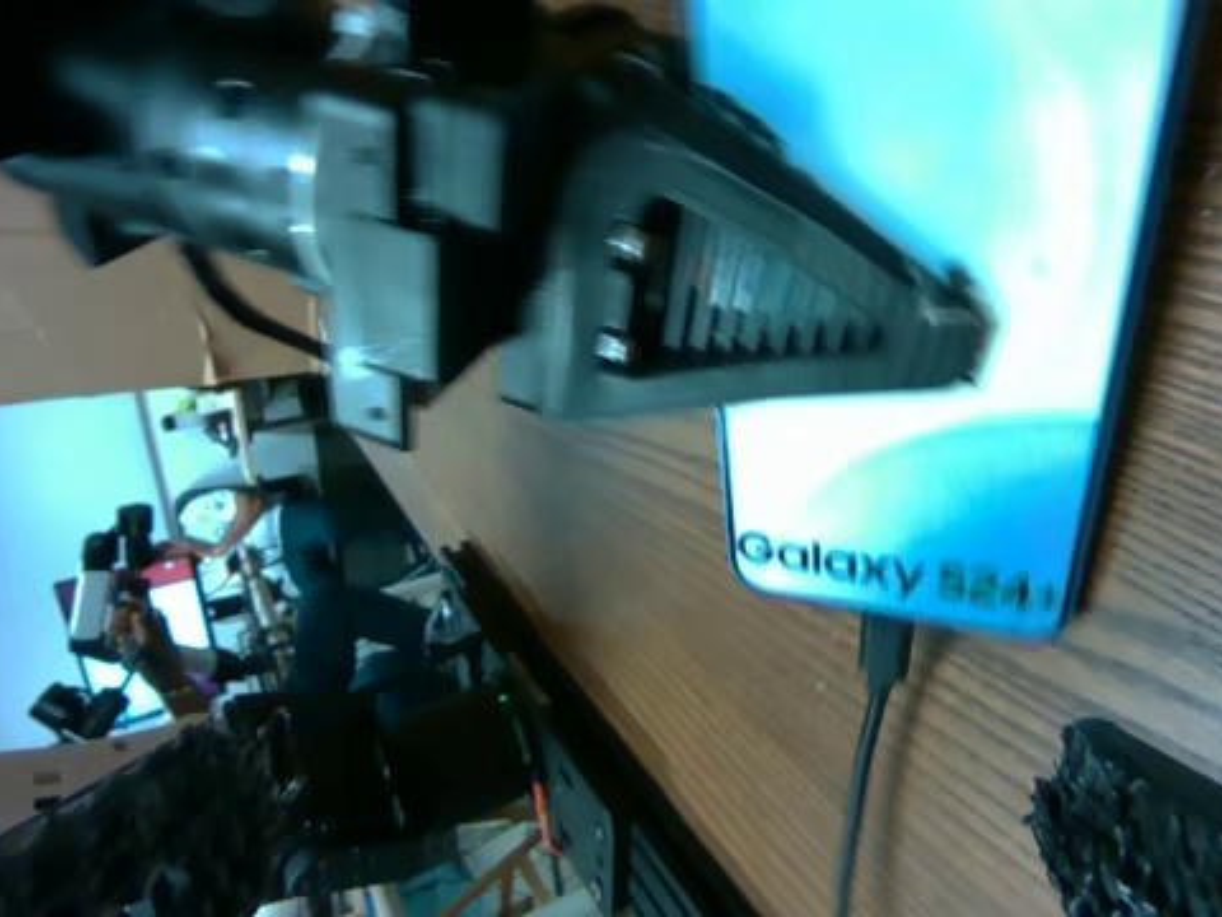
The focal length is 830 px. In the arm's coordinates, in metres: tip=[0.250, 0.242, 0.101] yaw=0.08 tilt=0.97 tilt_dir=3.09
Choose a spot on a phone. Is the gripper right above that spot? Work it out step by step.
Phone: at (976, 113)
Spot straight below the gripper: (1172, 535)
Gap right in the picture ≈ -0.025 m
Gap up in the picture ≈ 0.074 m
Picture right, in the arm's axes = (cos(yaw), sin(yaw)) = (cos(0.08), sin(0.08)) = (0.997, 0.080)
Picture up, in the arm's axes = (-sin(yaw), cos(yaw)) = (-0.080, 0.997)
Move = gap right × picture right + gap up × picture up = -0.025 × (0.997, 0.080) + 0.074 × (-0.080, 0.997) = (-0.031, 0.072) m
Goal = tip + move = (0.250, 0.242) + (-0.031, 0.072) = (0.219, 0.314) m
Length of the move = √((-0.031)² + 0.072²) = 0.078 m
Lined up (within 0.02 m)? 0.078 ≥ 0.02, so no
